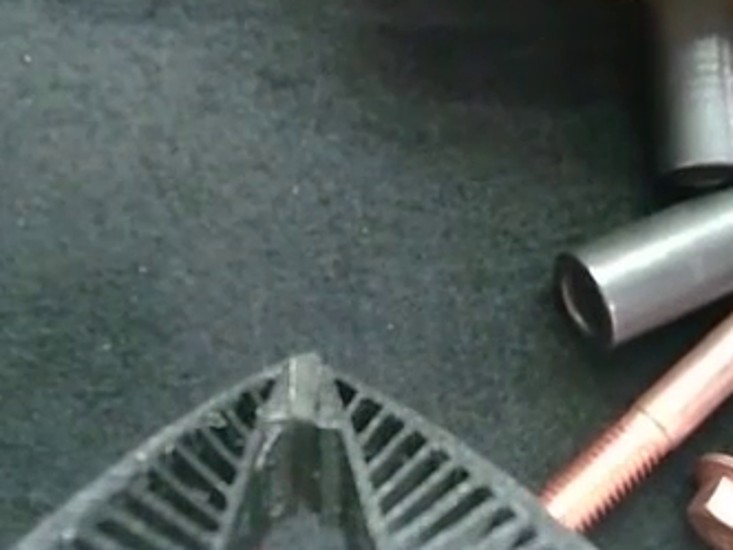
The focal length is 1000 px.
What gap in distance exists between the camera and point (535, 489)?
15.8 cm

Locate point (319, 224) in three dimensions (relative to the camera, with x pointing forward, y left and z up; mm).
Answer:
(159, 8, 8)

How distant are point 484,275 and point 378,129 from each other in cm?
2.9

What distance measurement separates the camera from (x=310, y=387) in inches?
4.85

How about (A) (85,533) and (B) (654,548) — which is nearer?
(A) (85,533)

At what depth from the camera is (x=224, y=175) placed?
0.158m

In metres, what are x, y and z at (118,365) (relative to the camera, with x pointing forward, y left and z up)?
(0.150, 0.037, -0.013)

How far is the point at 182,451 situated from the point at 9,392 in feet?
0.165

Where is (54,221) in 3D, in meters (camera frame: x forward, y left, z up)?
(0.153, 0.047, 0.008)

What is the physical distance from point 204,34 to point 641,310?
0.267 feet

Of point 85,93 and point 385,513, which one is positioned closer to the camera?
point 385,513

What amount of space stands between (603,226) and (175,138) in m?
0.072

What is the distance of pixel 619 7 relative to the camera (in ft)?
0.574

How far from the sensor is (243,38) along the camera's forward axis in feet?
0.534

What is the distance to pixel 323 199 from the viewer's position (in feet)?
0.525

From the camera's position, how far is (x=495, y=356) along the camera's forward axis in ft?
0.525

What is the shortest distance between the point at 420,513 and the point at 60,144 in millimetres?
86

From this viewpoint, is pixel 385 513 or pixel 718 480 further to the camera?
pixel 718 480

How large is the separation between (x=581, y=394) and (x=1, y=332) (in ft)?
0.293

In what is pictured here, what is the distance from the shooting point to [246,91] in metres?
0.161

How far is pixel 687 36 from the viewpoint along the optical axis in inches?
6.34
